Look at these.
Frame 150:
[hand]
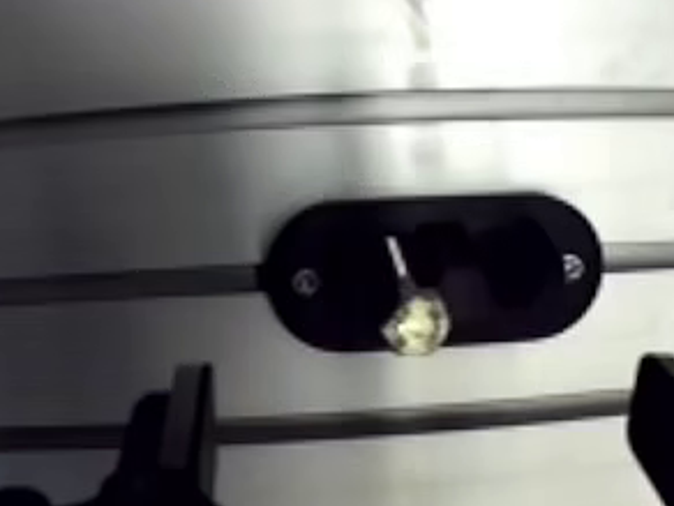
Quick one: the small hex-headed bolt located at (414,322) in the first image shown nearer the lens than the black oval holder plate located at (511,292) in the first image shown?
Yes.
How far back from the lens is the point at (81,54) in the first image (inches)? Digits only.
10.0
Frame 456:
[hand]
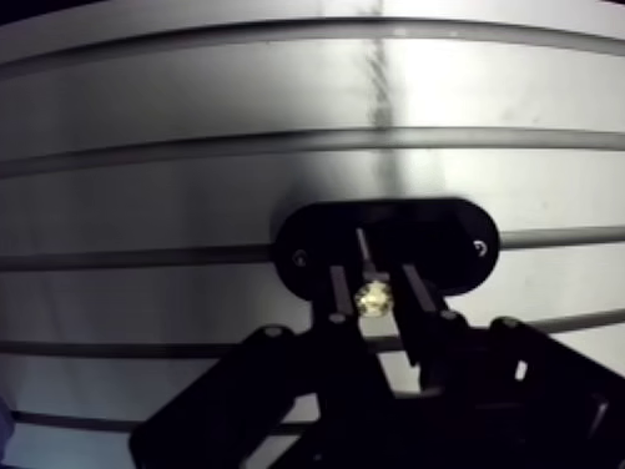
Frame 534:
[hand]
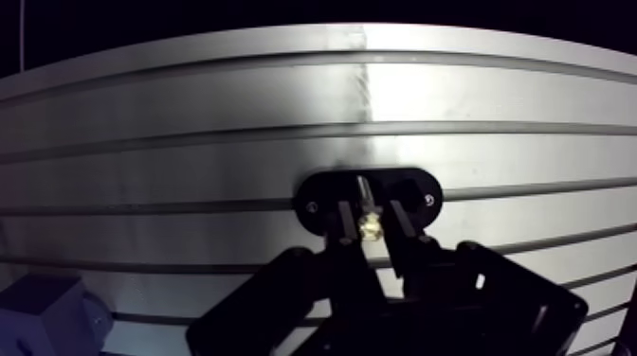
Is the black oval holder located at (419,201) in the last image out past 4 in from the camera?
Yes.
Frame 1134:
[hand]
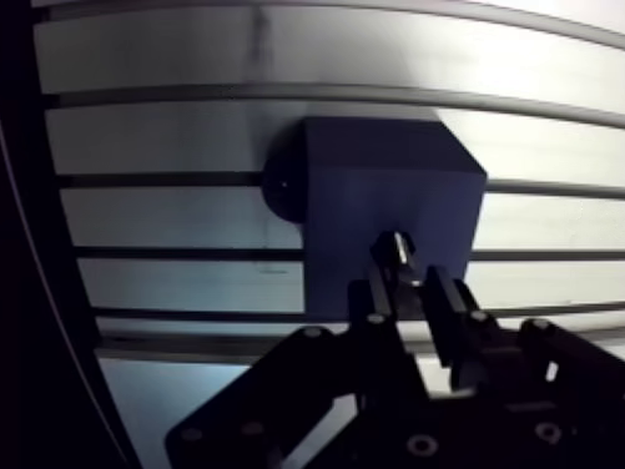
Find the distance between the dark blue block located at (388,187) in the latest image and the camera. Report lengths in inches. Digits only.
7.6
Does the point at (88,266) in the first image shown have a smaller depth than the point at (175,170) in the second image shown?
No.
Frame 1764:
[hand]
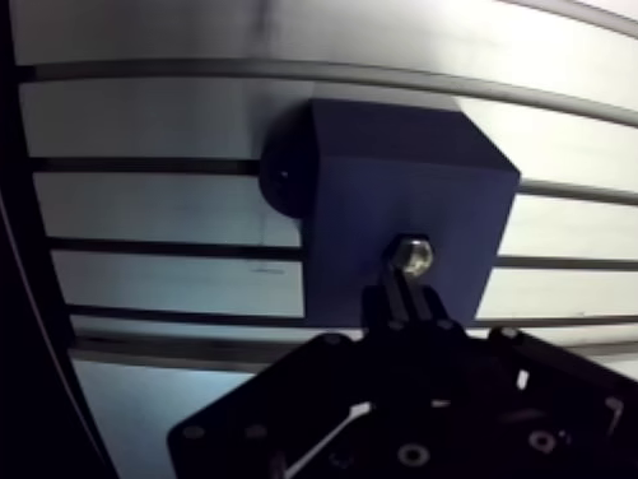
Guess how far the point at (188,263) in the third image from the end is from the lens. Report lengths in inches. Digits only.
10.5
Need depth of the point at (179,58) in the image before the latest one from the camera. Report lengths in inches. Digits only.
8.9
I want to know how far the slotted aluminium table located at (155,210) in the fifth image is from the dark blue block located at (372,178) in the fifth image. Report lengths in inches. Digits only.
5.2
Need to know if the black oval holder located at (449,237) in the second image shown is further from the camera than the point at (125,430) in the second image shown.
No.
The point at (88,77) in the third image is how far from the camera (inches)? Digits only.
9.3
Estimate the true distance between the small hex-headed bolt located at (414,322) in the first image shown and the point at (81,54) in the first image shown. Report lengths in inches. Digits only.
5.0
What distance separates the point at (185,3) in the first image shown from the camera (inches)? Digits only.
10.0
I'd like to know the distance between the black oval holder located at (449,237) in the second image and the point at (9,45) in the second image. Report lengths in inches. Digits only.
9.1
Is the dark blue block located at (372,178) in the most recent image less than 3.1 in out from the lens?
No.
